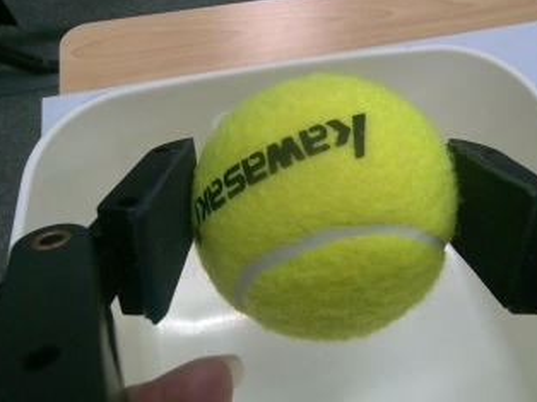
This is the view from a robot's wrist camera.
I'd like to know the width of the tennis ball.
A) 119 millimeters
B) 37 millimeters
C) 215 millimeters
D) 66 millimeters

D) 66 millimeters

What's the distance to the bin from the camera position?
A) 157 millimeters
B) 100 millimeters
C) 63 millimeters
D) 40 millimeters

A) 157 millimeters

